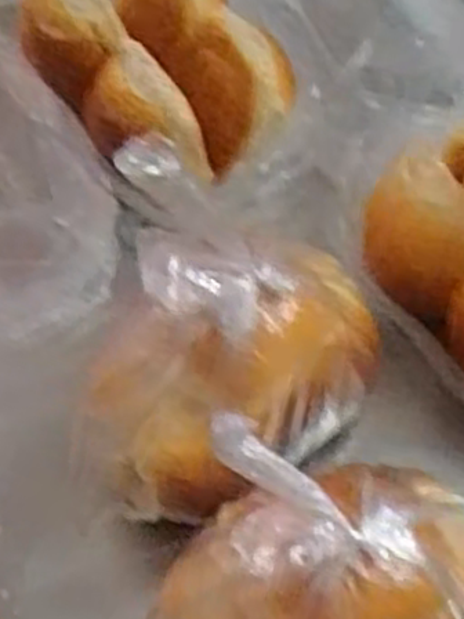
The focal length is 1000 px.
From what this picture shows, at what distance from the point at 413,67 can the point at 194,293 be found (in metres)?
0.418

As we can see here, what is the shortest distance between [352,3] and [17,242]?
0.511 m

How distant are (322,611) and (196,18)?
0.567 m

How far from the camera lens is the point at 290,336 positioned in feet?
2.090

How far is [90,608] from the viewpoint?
2.395 feet

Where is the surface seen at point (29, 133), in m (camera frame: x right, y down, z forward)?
(-0.182, -0.157, 0.910)

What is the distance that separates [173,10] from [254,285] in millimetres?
396

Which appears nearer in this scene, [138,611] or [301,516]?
[301,516]

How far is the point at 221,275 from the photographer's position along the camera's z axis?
622mm

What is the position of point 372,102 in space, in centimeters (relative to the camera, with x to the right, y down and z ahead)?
(12.1, -17.7, 89.1)

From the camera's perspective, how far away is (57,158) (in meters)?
0.891

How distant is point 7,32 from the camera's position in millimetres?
937

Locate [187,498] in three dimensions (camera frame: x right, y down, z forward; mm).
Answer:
(-30, 127, 662)

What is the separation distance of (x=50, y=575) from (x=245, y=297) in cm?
26.9

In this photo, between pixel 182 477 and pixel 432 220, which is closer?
pixel 182 477

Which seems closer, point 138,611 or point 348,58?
point 138,611

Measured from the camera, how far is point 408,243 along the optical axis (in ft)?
2.644

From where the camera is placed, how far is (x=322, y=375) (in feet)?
2.214

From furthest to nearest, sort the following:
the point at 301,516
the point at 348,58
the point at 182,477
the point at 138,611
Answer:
1. the point at 348,58
2. the point at 138,611
3. the point at 182,477
4. the point at 301,516

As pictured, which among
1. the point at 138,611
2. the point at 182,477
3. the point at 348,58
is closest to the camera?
the point at 182,477

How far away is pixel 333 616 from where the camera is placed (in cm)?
53.5

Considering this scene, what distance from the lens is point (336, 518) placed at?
0.525m

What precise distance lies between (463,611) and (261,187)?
1.388ft
